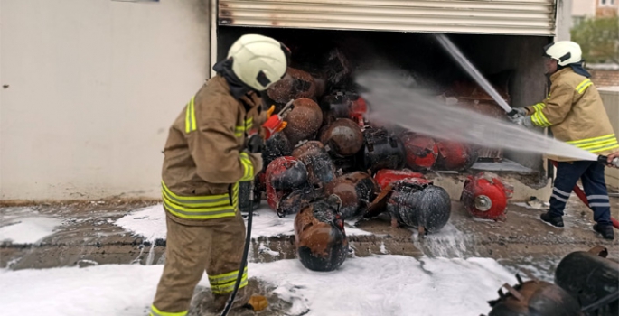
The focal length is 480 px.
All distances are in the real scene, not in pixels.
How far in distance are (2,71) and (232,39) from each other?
288 centimetres

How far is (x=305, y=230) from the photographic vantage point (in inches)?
155

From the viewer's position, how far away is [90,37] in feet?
18.3

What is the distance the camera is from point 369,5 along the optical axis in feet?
18.8

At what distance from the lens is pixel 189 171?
9.71 ft

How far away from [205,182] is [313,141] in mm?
2807

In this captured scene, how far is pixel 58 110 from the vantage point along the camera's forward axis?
5.63 meters

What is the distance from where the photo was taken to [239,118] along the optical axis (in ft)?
9.70

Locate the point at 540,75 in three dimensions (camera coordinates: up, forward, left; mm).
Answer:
(1110, 6391, -3107)

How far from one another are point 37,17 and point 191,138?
13.0 ft

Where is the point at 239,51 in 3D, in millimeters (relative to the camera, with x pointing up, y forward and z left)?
(645, 2865, 419)

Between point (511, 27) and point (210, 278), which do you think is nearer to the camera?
point (210, 278)

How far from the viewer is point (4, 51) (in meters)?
5.49

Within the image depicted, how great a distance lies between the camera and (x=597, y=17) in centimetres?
1900

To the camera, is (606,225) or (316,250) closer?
(316,250)

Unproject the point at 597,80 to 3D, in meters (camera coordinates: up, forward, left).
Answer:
(2.88, 17.75, -10.75)

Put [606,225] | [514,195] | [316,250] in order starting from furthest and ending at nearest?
[514,195]
[606,225]
[316,250]

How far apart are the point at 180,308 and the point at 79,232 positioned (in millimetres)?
2407

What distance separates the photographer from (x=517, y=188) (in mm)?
6184

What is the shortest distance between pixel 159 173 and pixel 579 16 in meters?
20.0

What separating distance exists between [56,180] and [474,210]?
4926 millimetres

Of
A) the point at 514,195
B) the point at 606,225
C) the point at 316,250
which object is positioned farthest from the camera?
the point at 514,195
